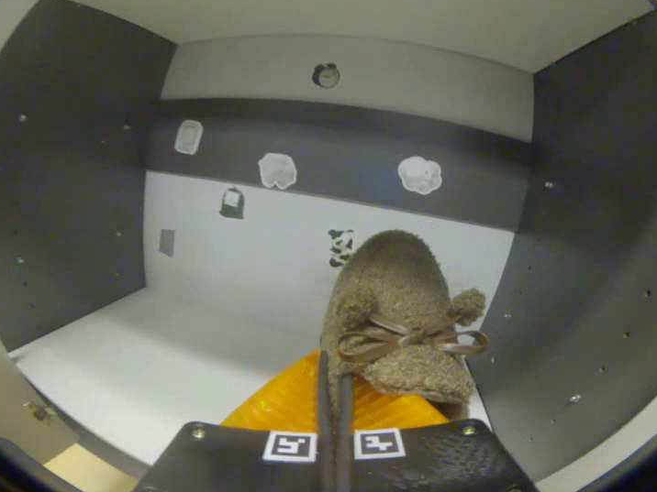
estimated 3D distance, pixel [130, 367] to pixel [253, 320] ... 20.1 centimetres.
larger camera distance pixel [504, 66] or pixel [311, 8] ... Pixel [504, 66].
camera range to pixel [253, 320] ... 40.9 centimetres.
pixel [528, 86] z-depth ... 25.9 centimetres.
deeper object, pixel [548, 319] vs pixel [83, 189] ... Pixel [83, 189].
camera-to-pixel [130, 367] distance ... 23.6 centimetres.
